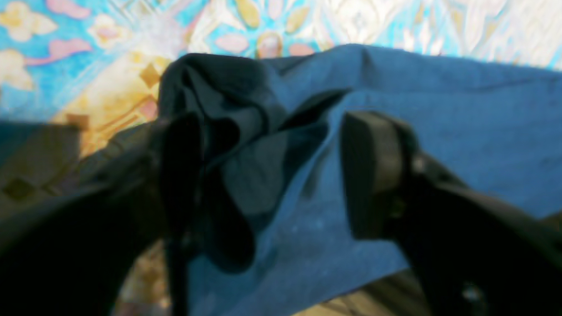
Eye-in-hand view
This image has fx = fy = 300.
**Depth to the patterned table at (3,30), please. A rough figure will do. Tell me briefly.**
Roughly 4 in from the viewpoint.

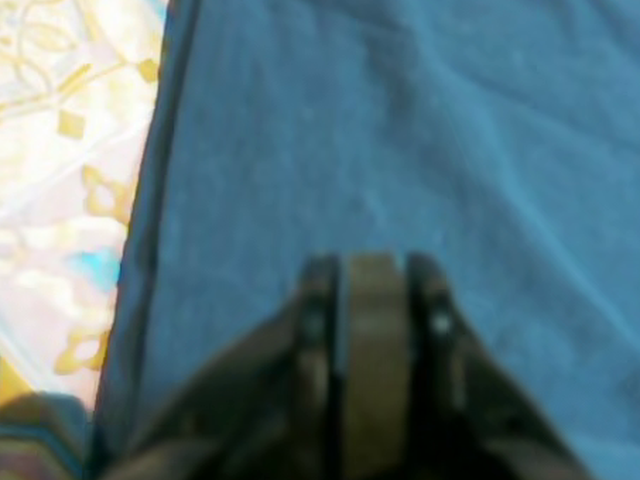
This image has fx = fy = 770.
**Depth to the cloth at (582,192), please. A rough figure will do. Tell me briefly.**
Roughly 13 in from the viewpoint.

